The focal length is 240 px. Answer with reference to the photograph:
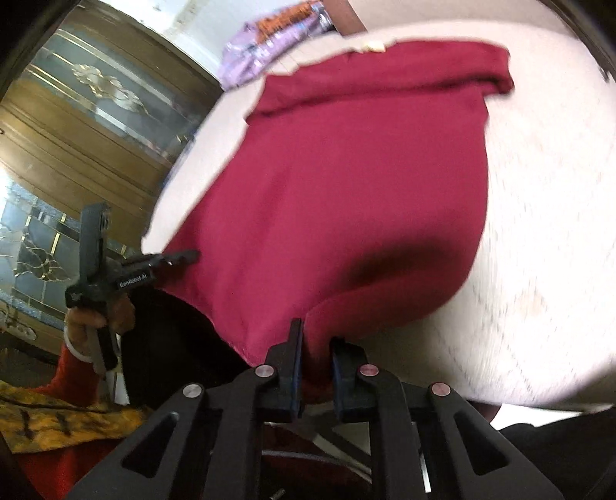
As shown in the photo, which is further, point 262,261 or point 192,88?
point 192,88

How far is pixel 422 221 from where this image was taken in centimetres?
14.1

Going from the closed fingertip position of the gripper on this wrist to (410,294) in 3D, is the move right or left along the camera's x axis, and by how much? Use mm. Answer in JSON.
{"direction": "right", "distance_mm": 56}

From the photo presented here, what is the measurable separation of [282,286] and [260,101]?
13.87 inches

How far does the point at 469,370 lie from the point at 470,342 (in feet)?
0.049

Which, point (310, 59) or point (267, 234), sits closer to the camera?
point (267, 234)

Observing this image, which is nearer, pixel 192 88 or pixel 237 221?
pixel 237 221

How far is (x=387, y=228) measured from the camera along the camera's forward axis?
155 mm

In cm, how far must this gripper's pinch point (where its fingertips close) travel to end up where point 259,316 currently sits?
7.3

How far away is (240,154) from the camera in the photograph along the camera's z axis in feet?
1.060

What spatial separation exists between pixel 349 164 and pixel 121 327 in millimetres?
346

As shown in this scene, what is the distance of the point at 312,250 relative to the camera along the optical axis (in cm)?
18.7

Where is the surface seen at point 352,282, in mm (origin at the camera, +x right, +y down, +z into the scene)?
(26, 13, 156)

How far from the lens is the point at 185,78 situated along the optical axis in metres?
0.825

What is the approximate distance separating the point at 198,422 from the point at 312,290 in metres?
0.127

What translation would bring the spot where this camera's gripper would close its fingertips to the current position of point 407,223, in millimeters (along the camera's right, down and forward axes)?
(62, -63, 18)

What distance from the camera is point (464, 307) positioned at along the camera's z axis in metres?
0.109

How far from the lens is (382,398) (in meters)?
0.064

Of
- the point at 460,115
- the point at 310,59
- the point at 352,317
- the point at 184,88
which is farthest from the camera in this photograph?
the point at 184,88

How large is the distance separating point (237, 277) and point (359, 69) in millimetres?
312

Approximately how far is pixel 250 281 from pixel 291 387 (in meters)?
0.149

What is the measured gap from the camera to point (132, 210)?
85.3cm

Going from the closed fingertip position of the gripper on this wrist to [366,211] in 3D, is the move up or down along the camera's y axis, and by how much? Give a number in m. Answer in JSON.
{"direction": "up", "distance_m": 0.075}

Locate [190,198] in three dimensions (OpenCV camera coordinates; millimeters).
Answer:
(-231, -124, 396)

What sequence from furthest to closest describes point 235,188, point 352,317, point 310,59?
point 310,59 > point 235,188 > point 352,317

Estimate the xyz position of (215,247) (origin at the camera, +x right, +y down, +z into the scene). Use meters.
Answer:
(-0.115, -0.019, 0.266)

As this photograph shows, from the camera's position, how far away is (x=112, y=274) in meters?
0.189
